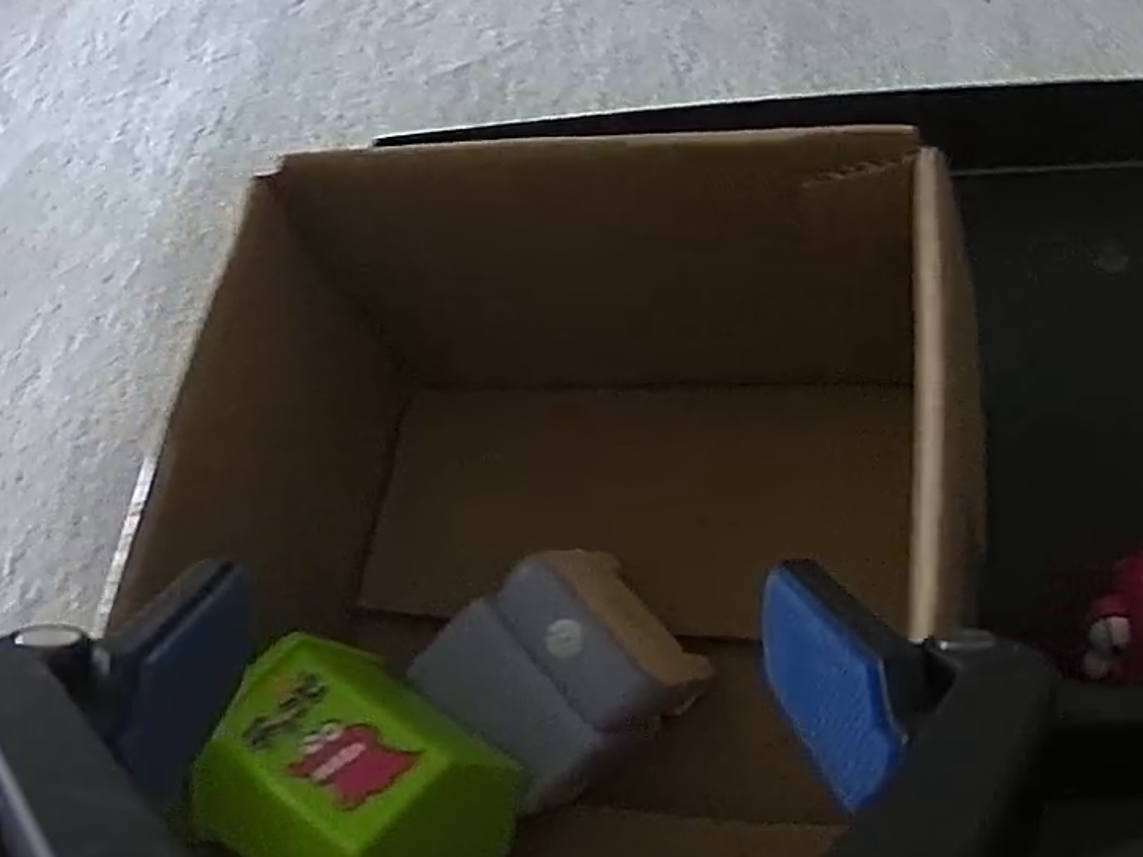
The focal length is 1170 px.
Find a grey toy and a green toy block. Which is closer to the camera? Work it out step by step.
Grey toy: at (565, 670), depth ≈ 23.2 cm
Green toy block: at (329, 777), depth ≈ 20.4 cm
Depths: 20.4 < 23.2
Closer: green toy block
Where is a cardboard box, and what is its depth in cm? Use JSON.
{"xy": [703, 357], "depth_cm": 29.2}
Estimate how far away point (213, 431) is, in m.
0.246
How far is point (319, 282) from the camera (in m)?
0.288
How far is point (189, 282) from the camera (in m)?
0.404
